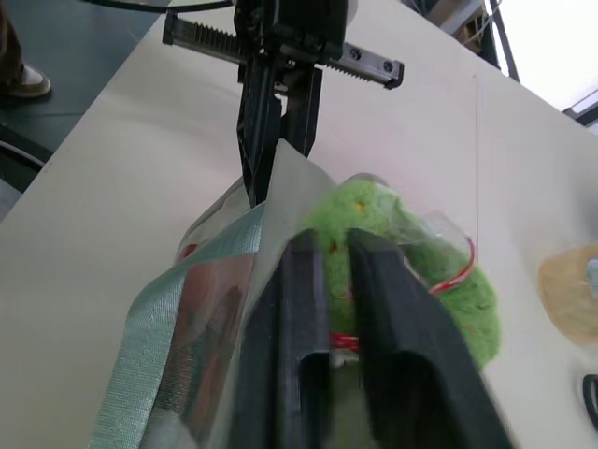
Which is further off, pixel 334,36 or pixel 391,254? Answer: Pixel 334,36 is more distant.
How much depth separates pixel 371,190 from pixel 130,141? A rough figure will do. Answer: 17 cm.
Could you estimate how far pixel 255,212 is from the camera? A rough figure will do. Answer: Pixel 255,212 sits about 14 cm away.
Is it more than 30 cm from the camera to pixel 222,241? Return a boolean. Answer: false
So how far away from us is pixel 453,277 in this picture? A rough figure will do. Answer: 11 cm or so.
